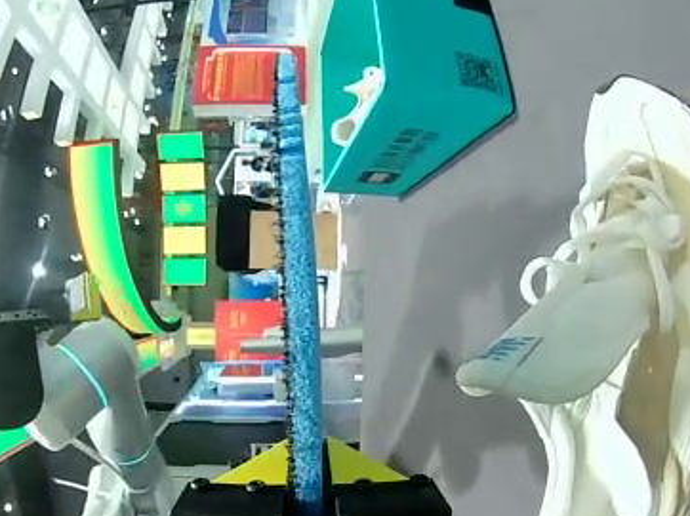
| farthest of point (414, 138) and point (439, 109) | Point (414, 138) |
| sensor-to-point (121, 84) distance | 6.91m |
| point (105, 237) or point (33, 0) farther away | Point (105, 237) |
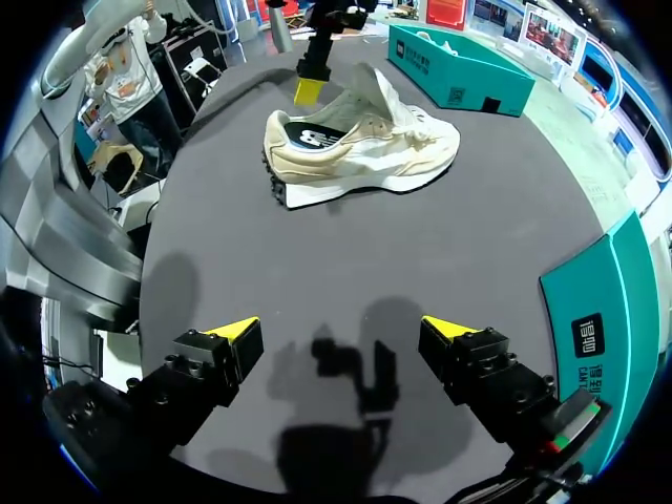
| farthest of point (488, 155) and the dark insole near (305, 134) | Point (488, 155) |
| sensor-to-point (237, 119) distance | 0.42m |
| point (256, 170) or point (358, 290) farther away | Point (256, 170) |
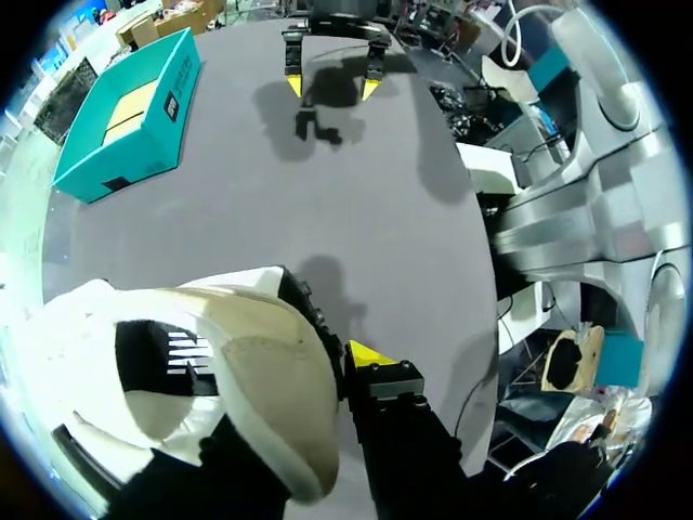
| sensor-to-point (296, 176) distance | 0.37m |
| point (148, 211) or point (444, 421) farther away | Point (444, 421) |
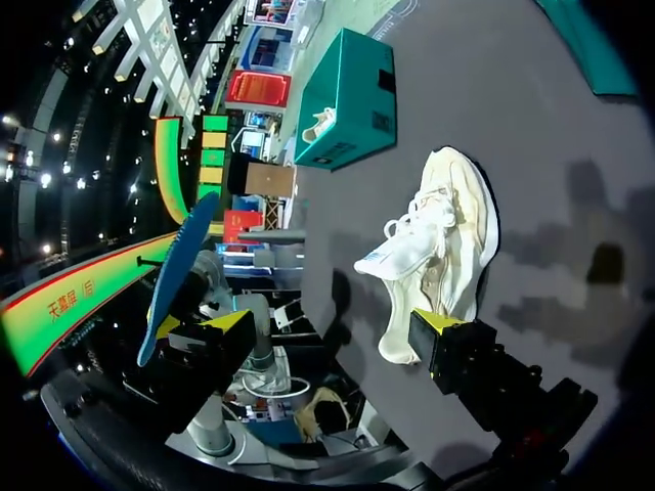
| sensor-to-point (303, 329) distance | 2.00m |
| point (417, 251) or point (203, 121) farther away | Point (203, 121) |
